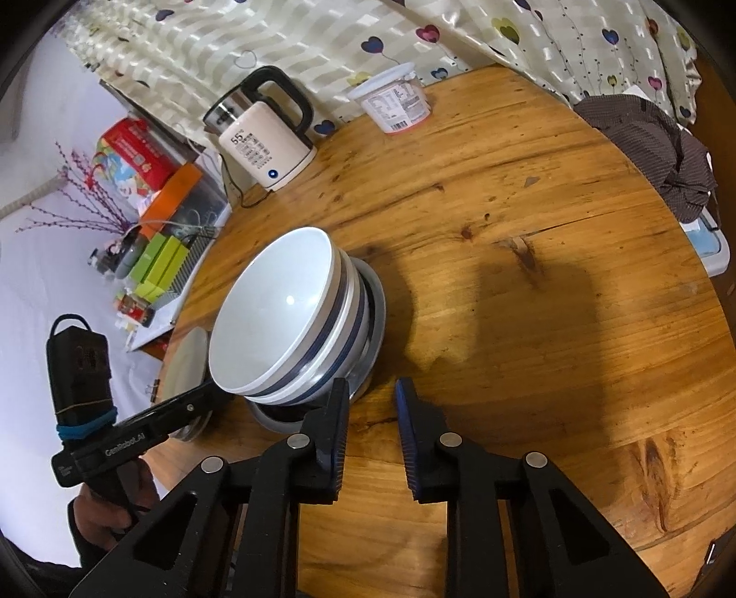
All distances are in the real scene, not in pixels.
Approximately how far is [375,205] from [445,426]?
257 millimetres

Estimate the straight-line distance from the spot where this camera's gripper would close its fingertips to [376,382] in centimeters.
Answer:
5.4

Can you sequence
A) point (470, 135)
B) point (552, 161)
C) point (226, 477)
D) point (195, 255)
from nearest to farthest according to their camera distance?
point (226, 477) → point (552, 161) → point (470, 135) → point (195, 255)

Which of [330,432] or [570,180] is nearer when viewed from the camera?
[330,432]

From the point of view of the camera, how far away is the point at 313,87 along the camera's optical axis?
464mm

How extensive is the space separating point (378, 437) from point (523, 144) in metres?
0.29

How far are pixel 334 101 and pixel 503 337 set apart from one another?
2.053 feet

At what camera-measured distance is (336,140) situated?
0.52 meters

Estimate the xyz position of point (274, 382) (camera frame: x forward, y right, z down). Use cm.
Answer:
(12.6, -4.4, 3.3)

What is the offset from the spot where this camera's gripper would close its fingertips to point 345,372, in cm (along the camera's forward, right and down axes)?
(1.2, -1.2, -0.6)

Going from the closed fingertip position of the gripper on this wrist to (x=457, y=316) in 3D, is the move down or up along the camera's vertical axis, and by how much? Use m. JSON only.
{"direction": "up", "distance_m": 0.034}

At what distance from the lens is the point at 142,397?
0.96m

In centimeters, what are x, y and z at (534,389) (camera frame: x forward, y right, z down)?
(12.5, 8.7, 4.0)

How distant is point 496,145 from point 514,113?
0.268 ft

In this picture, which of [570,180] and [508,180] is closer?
[570,180]

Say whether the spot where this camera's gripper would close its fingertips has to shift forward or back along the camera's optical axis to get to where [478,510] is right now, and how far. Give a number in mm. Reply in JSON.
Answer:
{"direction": "back", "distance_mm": 80}

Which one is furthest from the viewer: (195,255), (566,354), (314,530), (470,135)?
(195,255)

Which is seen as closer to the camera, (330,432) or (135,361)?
(330,432)

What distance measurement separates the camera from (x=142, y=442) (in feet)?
0.39

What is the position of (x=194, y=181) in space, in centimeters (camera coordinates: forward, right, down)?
(70.2, -54.7, -41.3)

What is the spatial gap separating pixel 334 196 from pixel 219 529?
0.38 meters

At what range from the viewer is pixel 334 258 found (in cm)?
13.7

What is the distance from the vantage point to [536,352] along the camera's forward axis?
0.13m

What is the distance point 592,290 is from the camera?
12.7 cm

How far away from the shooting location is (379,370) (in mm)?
186

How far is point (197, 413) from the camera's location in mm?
165

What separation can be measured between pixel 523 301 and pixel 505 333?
2.3cm
